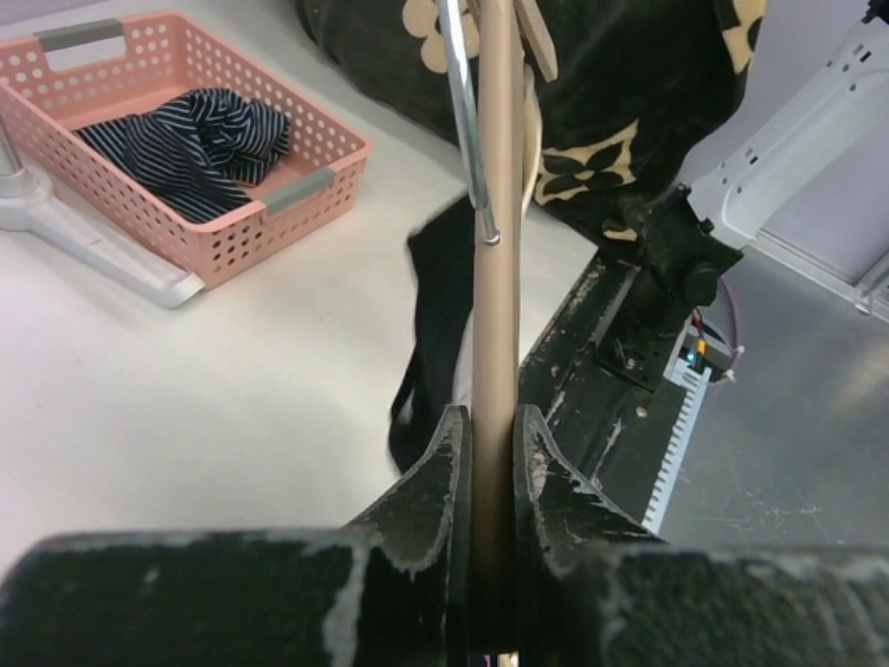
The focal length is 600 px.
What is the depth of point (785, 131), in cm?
48.4
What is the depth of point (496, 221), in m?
0.155
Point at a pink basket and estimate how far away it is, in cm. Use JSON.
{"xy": [172, 61], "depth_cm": 66.4}
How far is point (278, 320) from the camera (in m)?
0.527
